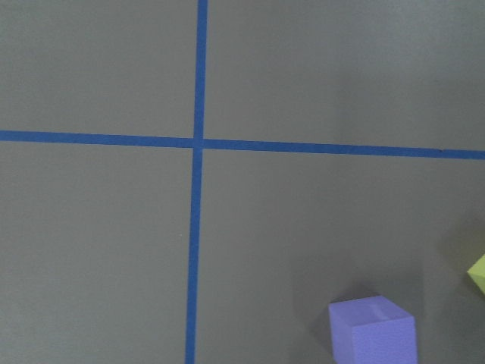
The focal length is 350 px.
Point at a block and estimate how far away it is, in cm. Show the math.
Pixel: (373, 330)
Endpoints: (331, 329), (414, 329)
Apparent size = 414 − 331 = 83 px
Physical size ≈ 7.9 cm
Distance from the camera = focal length × physical size ÷ apparent size = 350 × 7.9 ÷ 83 = 33.3 cm
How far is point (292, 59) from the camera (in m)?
0.369
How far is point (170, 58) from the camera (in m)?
0.355
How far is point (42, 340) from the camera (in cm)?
34.5
